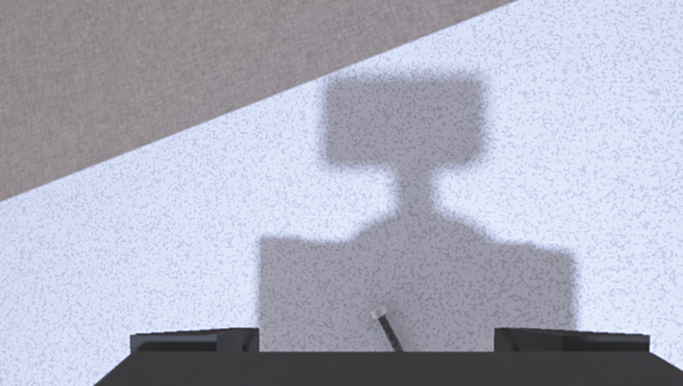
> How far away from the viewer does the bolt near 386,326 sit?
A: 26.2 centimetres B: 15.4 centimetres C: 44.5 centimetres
A: 26.2 centimetres
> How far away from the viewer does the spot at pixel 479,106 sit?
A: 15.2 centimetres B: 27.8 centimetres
B: 27.8 centimetres
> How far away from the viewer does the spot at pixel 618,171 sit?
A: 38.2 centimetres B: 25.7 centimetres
B: 25.7 centimetres
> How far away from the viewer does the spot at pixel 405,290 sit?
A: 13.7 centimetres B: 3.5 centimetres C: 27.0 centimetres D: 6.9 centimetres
C: 27.0 centimetres
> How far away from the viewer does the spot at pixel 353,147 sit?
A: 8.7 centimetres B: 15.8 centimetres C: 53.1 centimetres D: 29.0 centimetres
D: 29.0 centimetres
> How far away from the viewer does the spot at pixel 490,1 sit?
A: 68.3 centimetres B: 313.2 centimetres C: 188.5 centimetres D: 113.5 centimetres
D: 113.5 centimetres
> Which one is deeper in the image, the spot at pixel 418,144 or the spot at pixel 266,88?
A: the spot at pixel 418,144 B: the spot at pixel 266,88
B: the spot at pixel 266,88
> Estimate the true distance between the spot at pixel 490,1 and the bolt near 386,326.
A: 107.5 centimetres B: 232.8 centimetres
A: 107.5 centimetres
